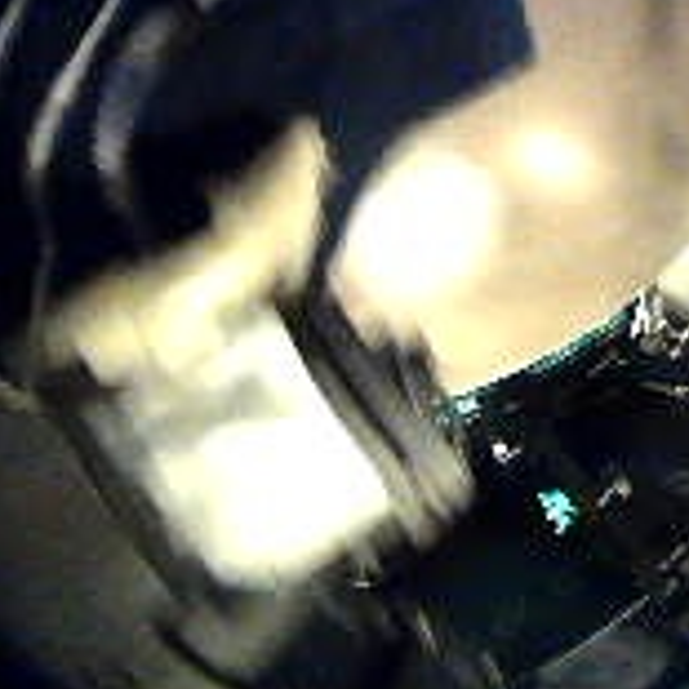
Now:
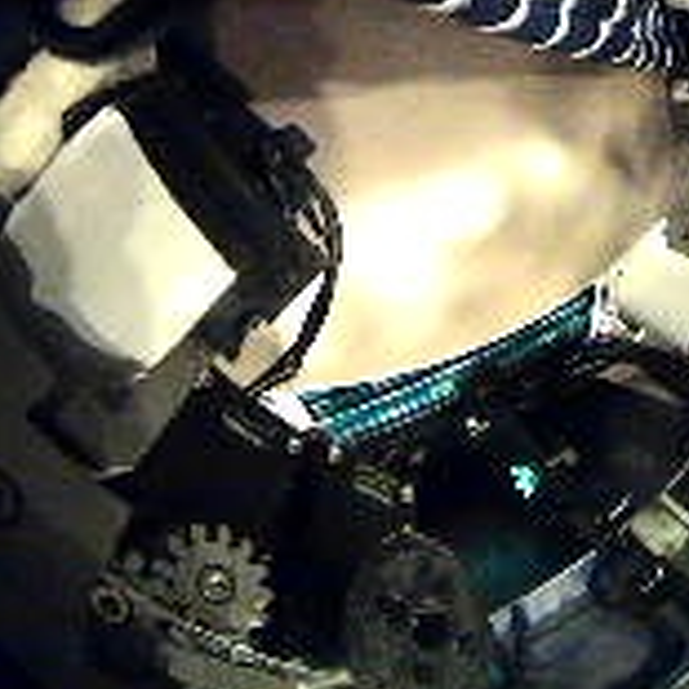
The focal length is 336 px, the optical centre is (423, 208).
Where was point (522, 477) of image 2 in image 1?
[554, 508]
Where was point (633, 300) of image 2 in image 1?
[688, 292]
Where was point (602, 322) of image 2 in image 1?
[646, 319]
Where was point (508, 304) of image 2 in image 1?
[581, 298]
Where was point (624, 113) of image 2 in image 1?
out of view
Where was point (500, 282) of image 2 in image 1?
[576, 264]
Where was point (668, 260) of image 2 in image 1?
out of view
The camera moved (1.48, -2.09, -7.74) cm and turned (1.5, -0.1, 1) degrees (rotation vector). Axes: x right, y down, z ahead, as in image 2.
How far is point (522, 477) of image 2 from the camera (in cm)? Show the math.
Match in image 1: (554, 508)
Lens distortion: too large to triangulate
Depth by eye ≈ 28.6 cm
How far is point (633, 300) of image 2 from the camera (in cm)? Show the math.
Match in image 1: (688, 292)
Lens distortion: too large to triangulate
Depth by eye ≈ 33.2 cm
